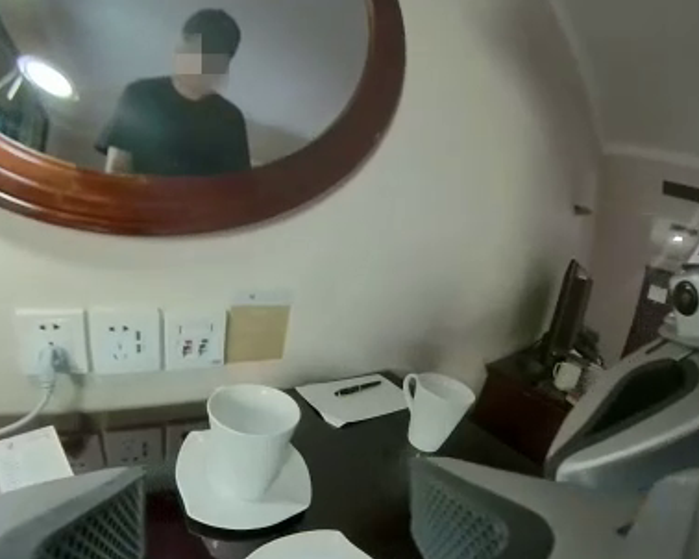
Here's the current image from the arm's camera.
| the spot at pixel (318, 421) depth value | 37.8 cm |
| the spot at pixel (296, 67) depth value | 37.0 cm |
| the spot at pixel (226, 345) depth value | 37.2 cm |
